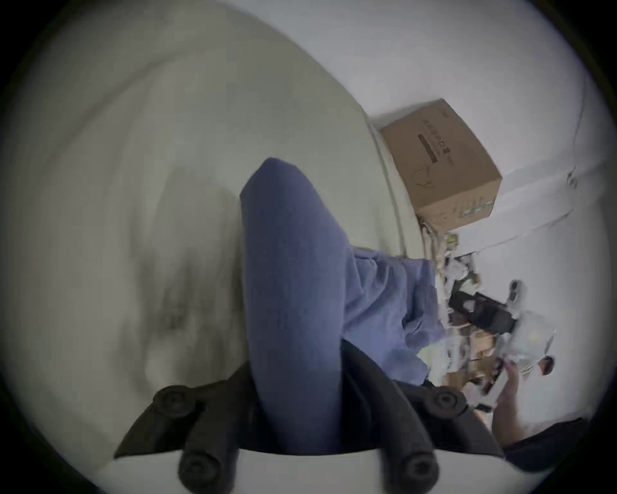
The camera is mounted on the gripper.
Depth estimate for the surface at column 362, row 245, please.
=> About 214 millimeters
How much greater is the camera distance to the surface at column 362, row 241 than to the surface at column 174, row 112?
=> About 140 millimeters
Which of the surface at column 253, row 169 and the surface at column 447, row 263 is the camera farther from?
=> The surface at column 447, row 263
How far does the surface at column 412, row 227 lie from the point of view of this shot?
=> About 554 millimeters
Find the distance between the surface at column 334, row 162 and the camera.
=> About 224 millimeters
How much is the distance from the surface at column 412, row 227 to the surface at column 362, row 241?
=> About 446 millimeters
